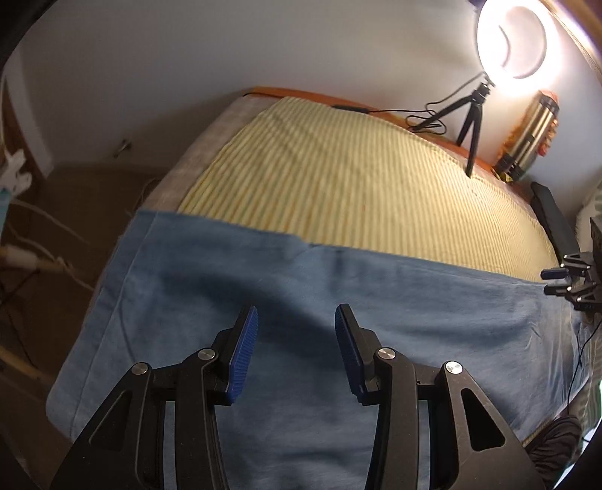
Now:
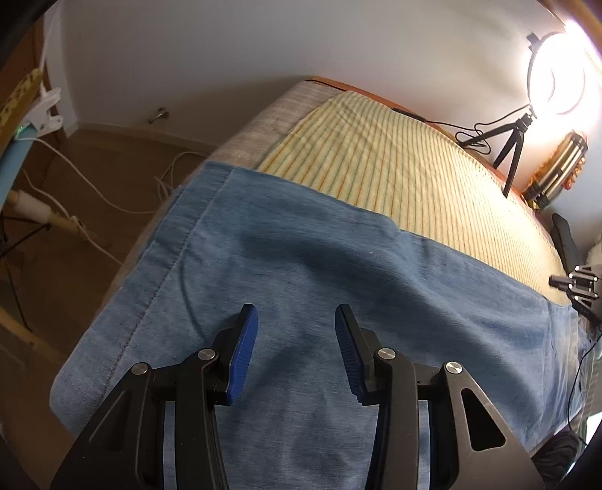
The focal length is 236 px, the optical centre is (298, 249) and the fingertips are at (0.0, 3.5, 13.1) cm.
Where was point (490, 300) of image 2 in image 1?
[434, 302]
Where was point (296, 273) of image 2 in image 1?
[200, 304]
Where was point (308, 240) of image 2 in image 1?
[208, 274]
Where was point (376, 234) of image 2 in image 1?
[273, 258]
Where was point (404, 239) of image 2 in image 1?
[310, 257]
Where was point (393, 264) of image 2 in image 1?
[282, 289]
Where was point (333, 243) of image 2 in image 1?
[227, 275]
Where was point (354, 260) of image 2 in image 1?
[244, 289]
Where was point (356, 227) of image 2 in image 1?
[256, 253]
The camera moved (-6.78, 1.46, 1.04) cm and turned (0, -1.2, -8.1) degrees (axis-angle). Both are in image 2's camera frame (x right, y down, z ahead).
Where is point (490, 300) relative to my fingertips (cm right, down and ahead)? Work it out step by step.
In image 1: (434, 302)
Lens distortion: too large to triangulate
Depth ≈ 15.5 cm
Right of the camera ≈ 17.2 cm
Down from the camera ≈ 4.6 cm
From the fingertips = (right, down, depth) - fingertips = (17.2, 4.6, 15.5) - (0.0, 3.5, 13.1) = (17.2, 1.1, 2.4) cm
Between the fingers? no
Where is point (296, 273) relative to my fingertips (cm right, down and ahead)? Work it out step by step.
In image 1: (200, 304)
Lens distortion: too large to triangulate
Depth ≈ 14.0 cm
Right of the camera = (x - centre x) * depth / focal length = (296 - 298) * 14.0 / 236 = -0.1 cm
Down from the camera = (y - centre y) * depth / focal length = (273 - 249) * 14.0 / 236 = 1.4 cm
From the fingertips = (right, down, depth) - fingertips = (-0.1, 1.4, 14.0) - (0.0, 3.5, 13.1) = (-0.1, -2.1, 0.9) cm
Between the fingers? maybe
